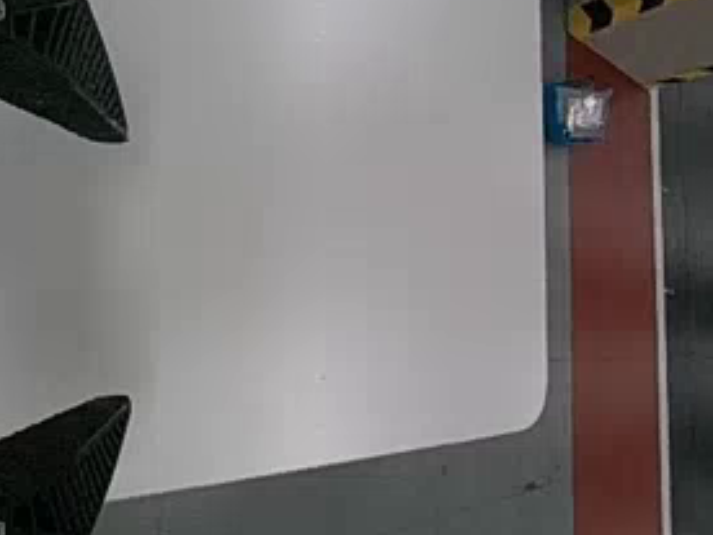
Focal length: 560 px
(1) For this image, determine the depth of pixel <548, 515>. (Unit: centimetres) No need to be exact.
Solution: 195
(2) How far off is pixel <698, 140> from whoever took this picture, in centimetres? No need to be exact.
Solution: 330
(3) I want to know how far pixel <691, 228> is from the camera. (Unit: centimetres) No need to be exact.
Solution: 311
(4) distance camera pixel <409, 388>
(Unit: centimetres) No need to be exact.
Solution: 36
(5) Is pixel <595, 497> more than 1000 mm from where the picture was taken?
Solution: Yes.
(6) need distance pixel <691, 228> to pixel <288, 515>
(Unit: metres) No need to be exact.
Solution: 2.83
